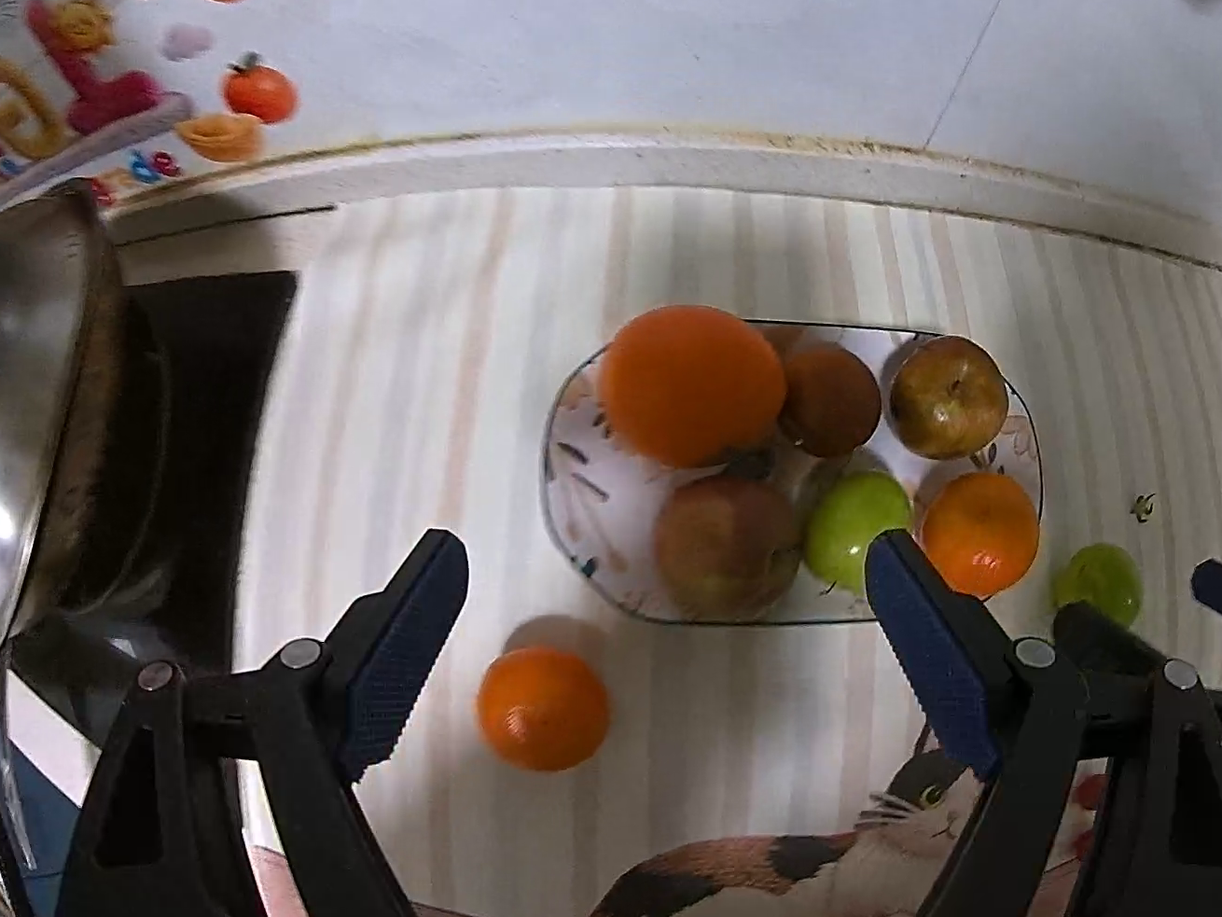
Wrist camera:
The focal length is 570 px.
Question: If this image were projected onto a thin screen and watched from in front of the screen, would the dark stovetop appear to the right or left of the dark orange at <687, 381>?
Answer: left

Question: In a horizontally mirrored copy of this shot, the dark orange at <687, 381> sits on which side of the dark stovetop, right or left?
Answer: left

Question: Suppose a robot drags the green apple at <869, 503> a little to the right. Relative to the image, is that away from the centre or toward the centre?
Answer: away from the centre

Question: Placing a thin print of this photo face down on a lightbox and looking down through the paper, which side would the green apple appear on: right or left?
Answer: left

